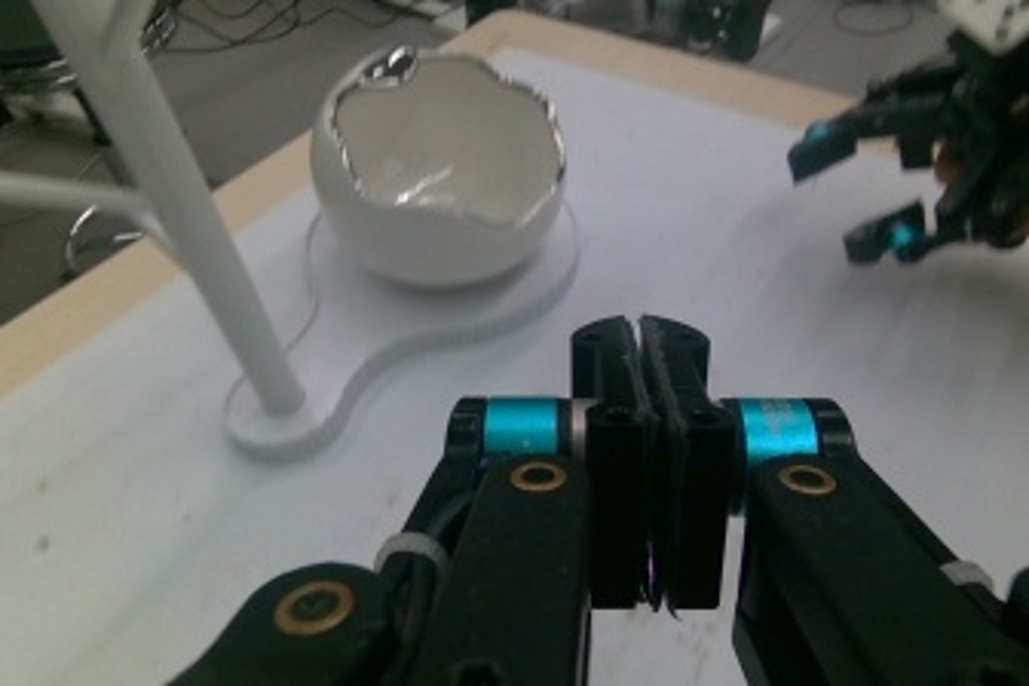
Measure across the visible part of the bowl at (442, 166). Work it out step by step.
Real span: about 13.4 cm
Edge pixels: (423, 286), (452, 52)
Span in the image = sqrt((452 - 423)^2 + (286 - 52)^2) = 236 px
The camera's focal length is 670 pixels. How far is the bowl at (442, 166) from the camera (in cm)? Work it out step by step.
Depth = focal length * real span / span in the image = 670 * 13.4 / 236 = 38.0 cm
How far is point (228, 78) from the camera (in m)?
1.815
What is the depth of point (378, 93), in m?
0.336
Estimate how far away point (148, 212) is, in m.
0.234
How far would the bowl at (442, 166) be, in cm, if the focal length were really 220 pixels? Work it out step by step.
Depth = focal length * real span / span in the image = 220 * 13.4 / 236 = 12.5 cm
